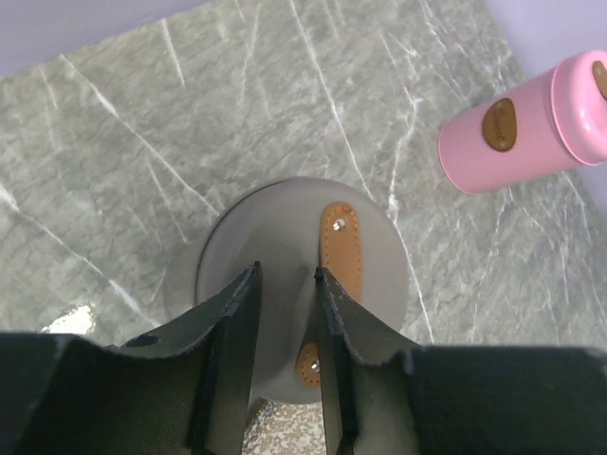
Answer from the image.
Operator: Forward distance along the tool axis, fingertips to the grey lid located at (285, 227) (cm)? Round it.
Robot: 2 centimetres
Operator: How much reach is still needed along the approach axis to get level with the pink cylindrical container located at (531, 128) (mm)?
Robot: 228 millimetres
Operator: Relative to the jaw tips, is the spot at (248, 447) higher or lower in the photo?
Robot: Lower
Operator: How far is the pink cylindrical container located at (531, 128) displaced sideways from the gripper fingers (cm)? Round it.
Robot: Right by 23 centimetres
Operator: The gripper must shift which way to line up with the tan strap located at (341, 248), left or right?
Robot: Right
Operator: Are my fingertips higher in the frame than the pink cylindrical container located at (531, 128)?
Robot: No
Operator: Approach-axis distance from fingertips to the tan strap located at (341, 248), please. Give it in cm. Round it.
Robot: 2 centimetres
